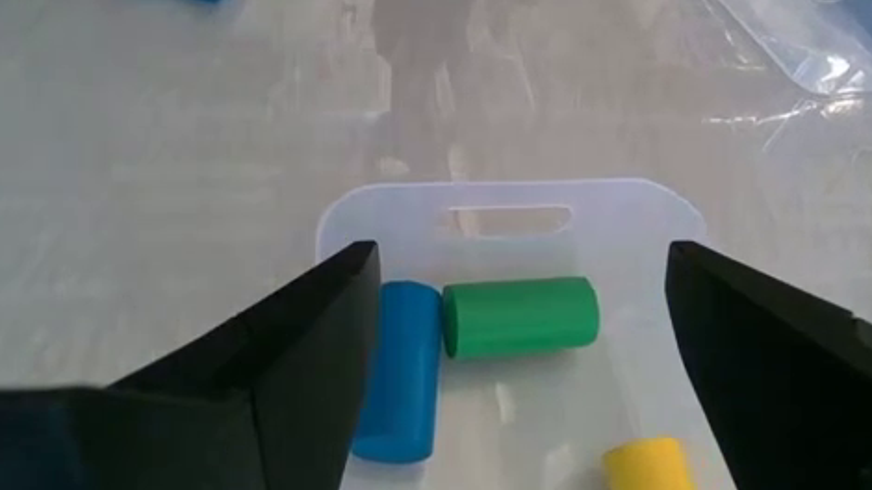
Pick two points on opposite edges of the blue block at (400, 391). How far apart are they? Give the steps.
True span ≈ 6.4 cm
Opposite edges: (389, 463), (419, 282)
Span in pixels = √((419 - 389)² + (463 - 282)²) = 183 px
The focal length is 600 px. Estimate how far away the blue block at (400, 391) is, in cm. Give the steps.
Distance from the camera = focal length × true span / span in pixels = 600 × 6.4 / 183 = 21.0 cm
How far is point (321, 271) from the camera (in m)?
0.089
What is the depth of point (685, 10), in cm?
47.6
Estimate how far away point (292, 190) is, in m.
0.295
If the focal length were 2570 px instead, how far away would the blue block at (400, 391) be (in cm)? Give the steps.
Distance from the camera = focal length × true span / span in pixels = 2570 × 6.4 / 183 = 89.9 cm
